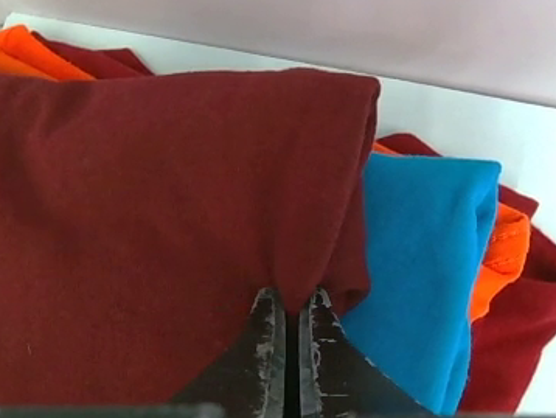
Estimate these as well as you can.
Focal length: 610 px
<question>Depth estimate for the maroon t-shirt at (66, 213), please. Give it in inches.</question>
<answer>6.6 in.</answer>
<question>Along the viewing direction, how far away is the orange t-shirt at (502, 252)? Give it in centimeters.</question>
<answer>Its depth is about 18.8 cm.</answer>
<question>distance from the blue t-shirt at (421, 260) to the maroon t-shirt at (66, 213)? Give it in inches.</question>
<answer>Around 3.8 in, point to point.</answer>
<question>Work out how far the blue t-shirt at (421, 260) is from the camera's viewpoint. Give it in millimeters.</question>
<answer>It's roughly 156 mm from the lens.</answer>
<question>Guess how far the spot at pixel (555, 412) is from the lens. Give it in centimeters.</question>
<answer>Roughly 20.2 cm from the viewpoint.</answer>
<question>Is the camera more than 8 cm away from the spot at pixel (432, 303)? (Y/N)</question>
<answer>Y.</answer>
